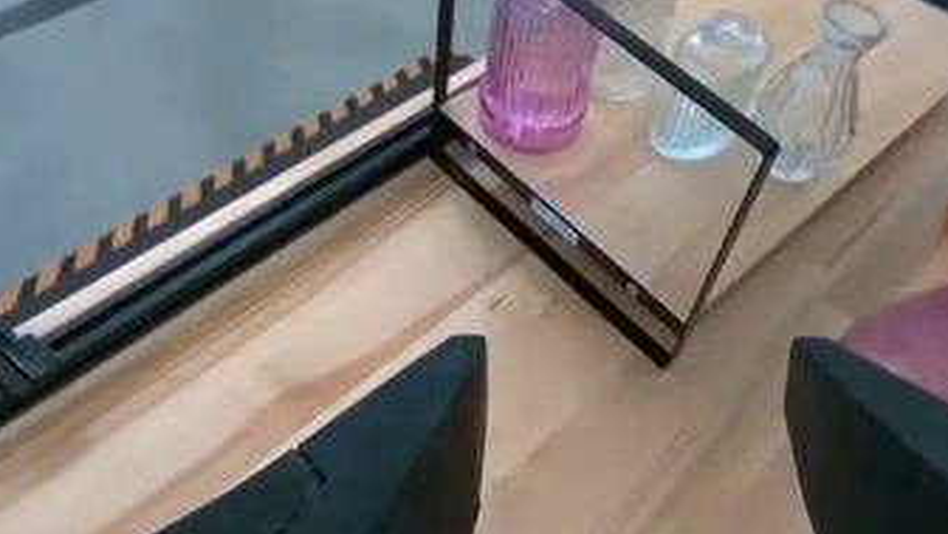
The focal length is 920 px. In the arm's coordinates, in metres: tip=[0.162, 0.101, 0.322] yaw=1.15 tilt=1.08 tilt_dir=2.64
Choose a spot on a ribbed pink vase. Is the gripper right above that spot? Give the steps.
Ribbed pink vase: at (545, 40)
Spot straight below the gripper: below the image
Gap right in the image ≈ 0.008 m
Gap up in the image ≈ 0.331 m
Image right, in the arm's axes = (cos(yaw), sin(yaw)) = (cos(1.15), sin(1.15)) = (0.408, 0.913)
Image up, in the arm's axes = (-sin(yaw), cos(yaw)) = (-0.913, 0.408)
Move = gap right × image right + gap up × image up = 0.008 × (0.408, 0.913) + 0.331 × (-0.913, 0.408) = (-0.299, 0.142) m
Goal = tip + move = (0.162, 0.101) + (-0.299, 0.142) = (-0.137, 0.243) m
Length of the move = √((-0.299)² + 0.142²) = 0.331 m
Lined up (within 0.02 m)? 0.331 ≥ 0.02, so no
